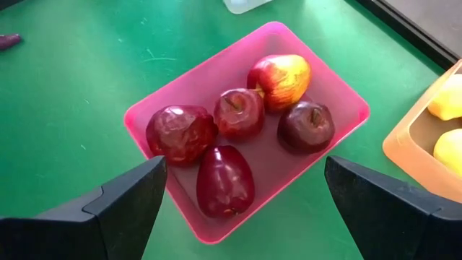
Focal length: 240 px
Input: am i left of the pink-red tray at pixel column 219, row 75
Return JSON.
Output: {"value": false}
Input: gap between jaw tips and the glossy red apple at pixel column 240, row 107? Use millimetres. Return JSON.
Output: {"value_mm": 175}
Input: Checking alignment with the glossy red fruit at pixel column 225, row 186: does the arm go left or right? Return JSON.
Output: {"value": "left"}
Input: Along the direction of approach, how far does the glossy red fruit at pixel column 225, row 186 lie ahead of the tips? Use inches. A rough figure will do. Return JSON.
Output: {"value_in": 5}
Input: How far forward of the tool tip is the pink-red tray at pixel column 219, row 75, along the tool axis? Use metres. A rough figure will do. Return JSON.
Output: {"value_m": 0.25}
